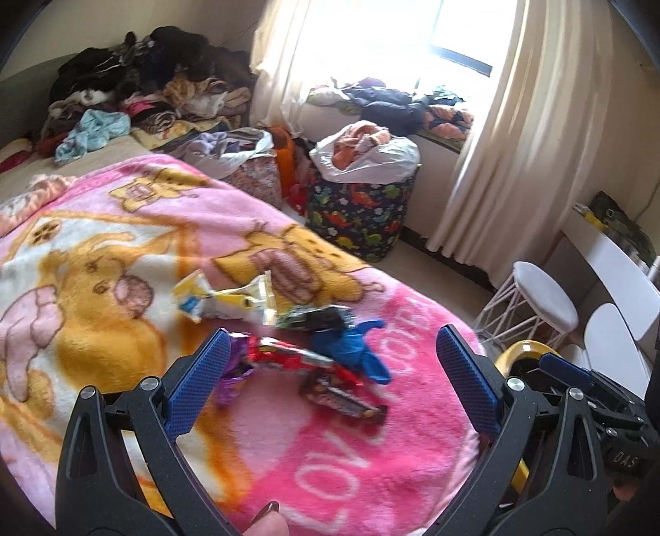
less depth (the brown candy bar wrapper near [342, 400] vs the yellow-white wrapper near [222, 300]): the brown candy bar wrapper
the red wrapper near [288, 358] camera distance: 0.211m
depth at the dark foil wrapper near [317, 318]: 0.238m
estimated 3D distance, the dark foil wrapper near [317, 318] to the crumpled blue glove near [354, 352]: 0.048m
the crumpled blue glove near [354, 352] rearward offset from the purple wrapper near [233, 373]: 0.049m
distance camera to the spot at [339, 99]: 1.372m
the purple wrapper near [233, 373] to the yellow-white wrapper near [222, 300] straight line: 0.076m
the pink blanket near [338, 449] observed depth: 0.169m
